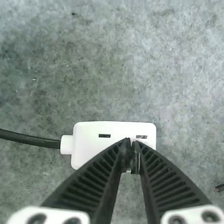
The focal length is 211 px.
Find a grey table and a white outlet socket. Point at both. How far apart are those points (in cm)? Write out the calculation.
Grey table: at (63, 56), depth ~ 14.4 cm
White outlet socket: at (93, 142), depth ~ 12.9 cm
Offset across the image ~ 6.1 cm
Depth offset = 14.4 - 12.9 = 1.5 cm
Total distance = sqrt(offset across the image**2 + depth offset**2) = sqrt(6.1**2 + 1.5**2) = 6.3 cm
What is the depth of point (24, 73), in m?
0.139
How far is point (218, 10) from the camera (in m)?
0.164
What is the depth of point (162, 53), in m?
0.154
